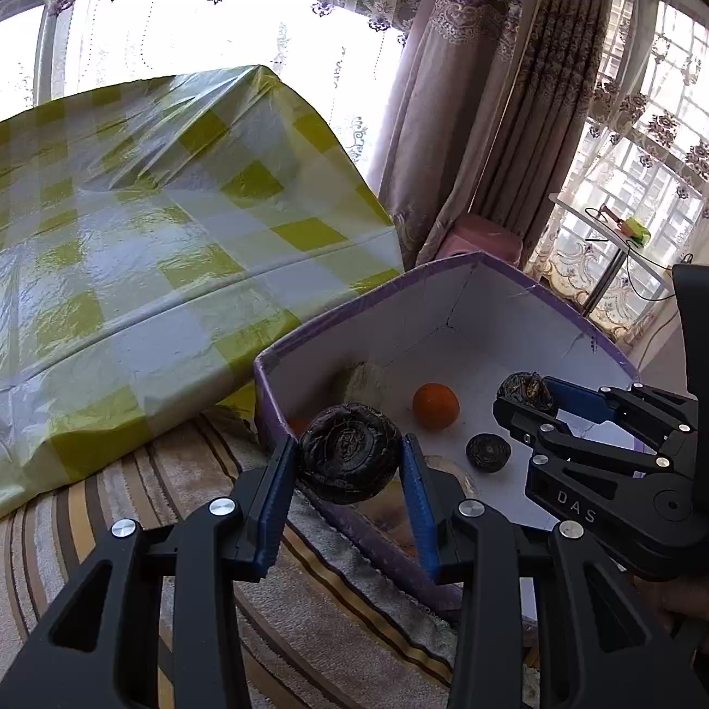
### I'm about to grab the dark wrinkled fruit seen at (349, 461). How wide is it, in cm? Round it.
4 cm

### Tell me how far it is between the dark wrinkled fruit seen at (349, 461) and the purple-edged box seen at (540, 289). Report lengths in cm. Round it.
33 cm

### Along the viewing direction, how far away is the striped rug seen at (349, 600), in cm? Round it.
12 cm

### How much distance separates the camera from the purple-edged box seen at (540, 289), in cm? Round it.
33 cm

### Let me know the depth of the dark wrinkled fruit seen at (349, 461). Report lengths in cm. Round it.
11 cm

